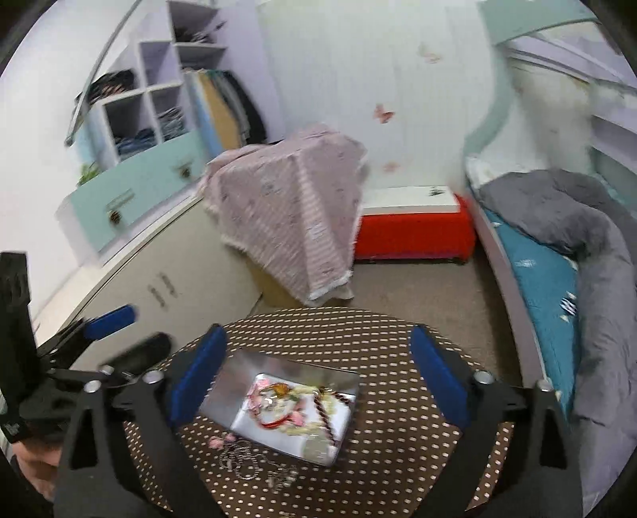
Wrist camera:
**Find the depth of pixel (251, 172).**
It's roughly 91.3 centimetres from the lens.

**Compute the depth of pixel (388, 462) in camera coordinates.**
About 17.2 centimetres from the camera.

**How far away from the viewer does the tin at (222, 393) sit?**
I'd estimate 22.4 centimetres.

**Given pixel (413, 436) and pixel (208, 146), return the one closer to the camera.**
Pretty sure it's pixel (413, 436).

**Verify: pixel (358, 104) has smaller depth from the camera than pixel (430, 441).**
No

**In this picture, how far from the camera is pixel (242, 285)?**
Roughly 124.6 centimetres from the viewpoint.

